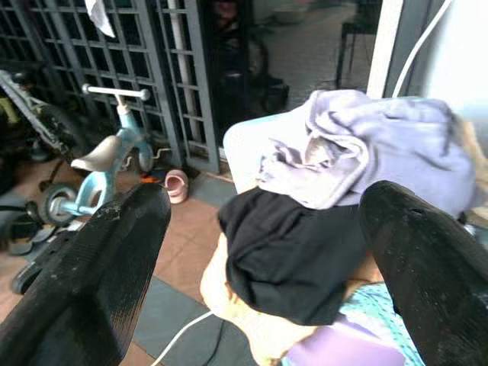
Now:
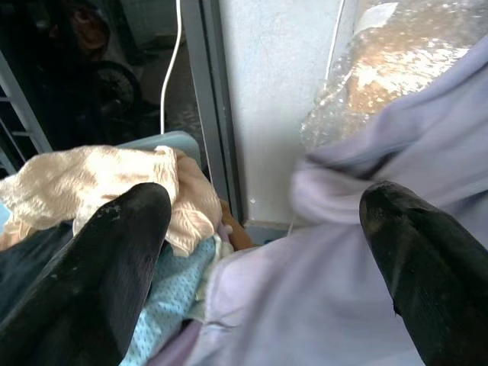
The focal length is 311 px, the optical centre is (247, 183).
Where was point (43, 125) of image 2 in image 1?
[209, 81]
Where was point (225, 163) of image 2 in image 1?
hidden
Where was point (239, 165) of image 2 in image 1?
hidden
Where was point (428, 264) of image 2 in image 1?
on the gripper
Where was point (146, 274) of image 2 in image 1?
on the gripper
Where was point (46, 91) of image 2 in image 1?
[215, 50]
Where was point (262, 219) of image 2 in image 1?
hidden
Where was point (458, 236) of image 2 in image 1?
on the gripper
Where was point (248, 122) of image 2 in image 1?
hidden
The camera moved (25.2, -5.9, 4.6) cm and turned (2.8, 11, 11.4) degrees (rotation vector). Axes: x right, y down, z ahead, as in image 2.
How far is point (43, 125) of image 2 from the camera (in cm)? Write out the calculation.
Same point in image 1: (209, 81)
Lens distortion: small
Corrected for the turn = (209, 81) rotated by (-2.8, -11, -11.4) degrees = (129, 109)
Disparity in x = 129 − 43 = 86 px
Pixels from centre = 129 − 247 = -118 px
Depth = (focal length × move right − pixels from centre × move ahead) / disparity = (311 × 25.2 − (-118) × 4.6) / 86 = (7837.2 − (-542.8)) / 86 = 8380 / 86 = 97.4 cm
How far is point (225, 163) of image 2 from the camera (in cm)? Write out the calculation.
Same point in image 1: hidden, so can't triangulate
Depth ≈ 88.1 cm
